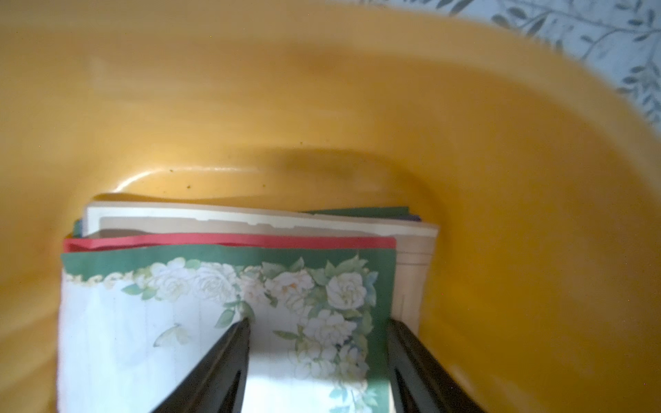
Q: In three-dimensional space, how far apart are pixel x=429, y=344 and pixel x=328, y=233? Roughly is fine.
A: ~0.06 m
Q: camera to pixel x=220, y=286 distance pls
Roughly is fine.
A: 0.09 m.
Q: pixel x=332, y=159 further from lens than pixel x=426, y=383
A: Yes
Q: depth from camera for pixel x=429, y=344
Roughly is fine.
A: The depth is 0.10 m.
